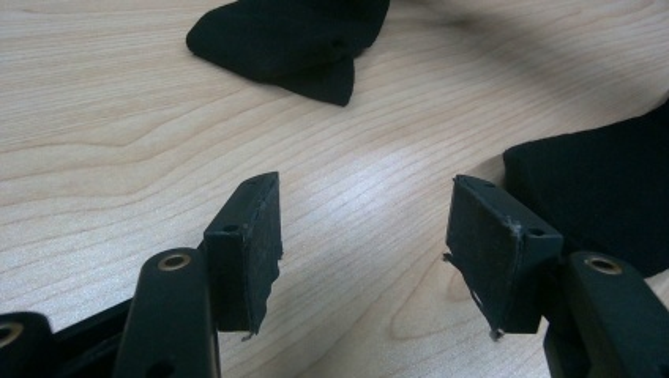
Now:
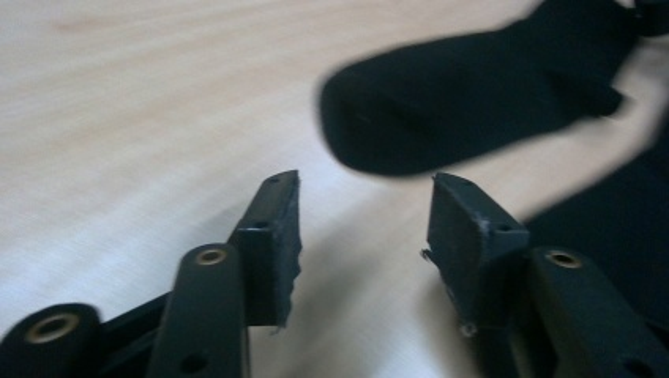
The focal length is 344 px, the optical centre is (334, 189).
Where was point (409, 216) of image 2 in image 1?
[454, 129]
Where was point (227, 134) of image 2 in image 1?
hidden
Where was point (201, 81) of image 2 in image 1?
hidden
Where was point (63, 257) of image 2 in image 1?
[209, 116]
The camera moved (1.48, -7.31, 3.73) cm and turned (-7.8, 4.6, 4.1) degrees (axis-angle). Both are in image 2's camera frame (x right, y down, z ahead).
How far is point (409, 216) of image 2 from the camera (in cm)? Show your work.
In image 1: (454, 129)
Lens distortion: small
With the camera's turn undone = (454, 129) rotated by (7.8, -4.6, -4.1) degrees = (421, 74)
Parallax in y = 74 − 216 = -142 px
Pixels from centre = 74 − 189 = -115 px
Depth = (focal length × move down − pixels from centre × move ahead) / parallax = (344 × (-7.31) − (-115) × 3.73) / (-142) = (-2514.64 − (-428.95)) / (-142) = -2085.69 / (-142) = 14.7 cm
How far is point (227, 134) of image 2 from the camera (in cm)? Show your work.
In image 1: hidden, so can't triangulate
Depth by eye ≈ 14.5 cm
